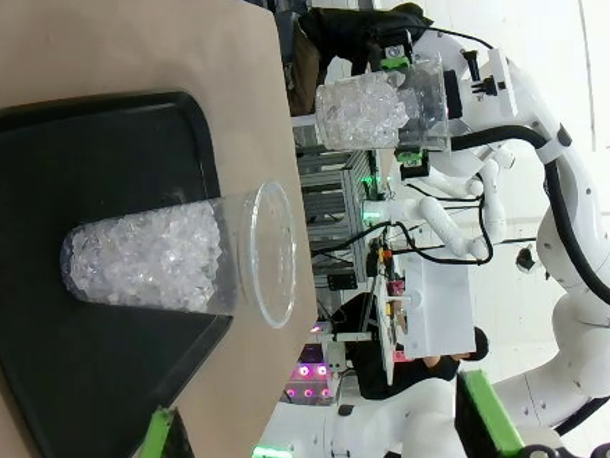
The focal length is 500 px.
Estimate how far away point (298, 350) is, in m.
0.892
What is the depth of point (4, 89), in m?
0.268
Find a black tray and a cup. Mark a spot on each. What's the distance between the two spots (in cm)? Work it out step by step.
Black tray: at (48, 169), depth ≈ 31.0 cm
Cup: at (217, 254), depth ≈ 28.3 cm
Difference in the image plane ≈ 14.3 cm
Depth difference = 31.0 - 28.3 = 2.7 cm
Distance = √(difference in the image plane² + depth difference²) = √(14.3² + 2.7²) = 14.6 cm
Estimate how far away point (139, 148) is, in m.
0.424
